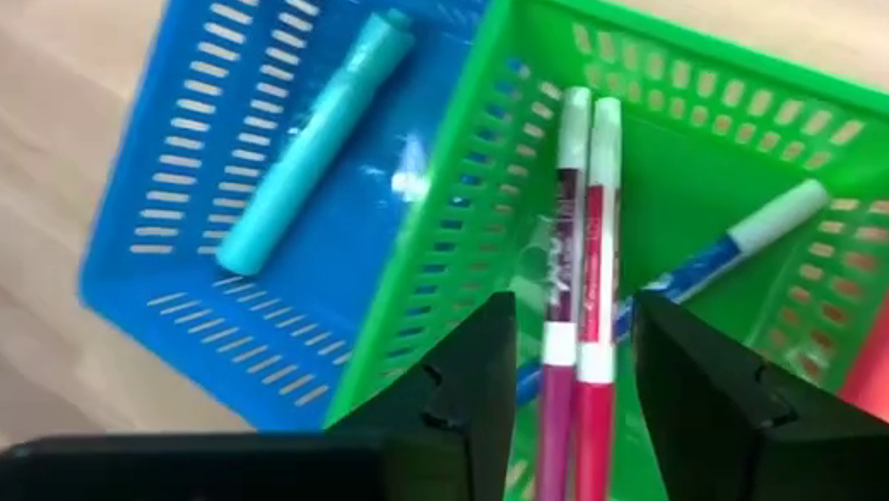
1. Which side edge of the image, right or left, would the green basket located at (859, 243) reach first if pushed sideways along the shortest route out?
right
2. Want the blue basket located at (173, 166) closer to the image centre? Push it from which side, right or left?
left
